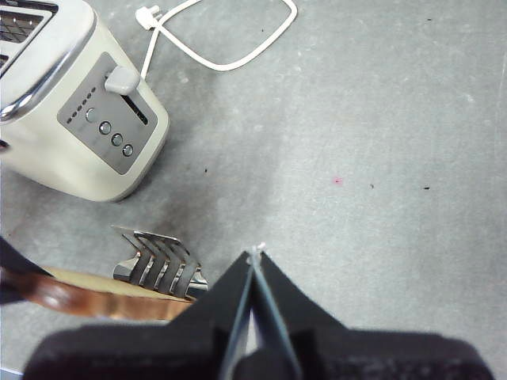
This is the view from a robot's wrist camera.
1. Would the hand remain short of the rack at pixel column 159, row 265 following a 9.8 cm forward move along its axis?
yes
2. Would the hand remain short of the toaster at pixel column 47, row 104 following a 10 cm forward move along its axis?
yes
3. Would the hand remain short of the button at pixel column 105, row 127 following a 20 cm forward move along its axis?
yes
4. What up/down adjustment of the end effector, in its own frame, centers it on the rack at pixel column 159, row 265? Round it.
Moving 15 cm down aligns it.
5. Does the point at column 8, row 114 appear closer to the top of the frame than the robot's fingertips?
Yes.
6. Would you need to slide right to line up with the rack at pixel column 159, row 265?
no
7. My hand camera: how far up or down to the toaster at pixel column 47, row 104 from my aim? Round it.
Move 3 cm up.
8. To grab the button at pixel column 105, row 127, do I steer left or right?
The button at pixel column 105, row 127? left.
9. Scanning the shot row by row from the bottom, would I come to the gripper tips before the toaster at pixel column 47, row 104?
Yes.
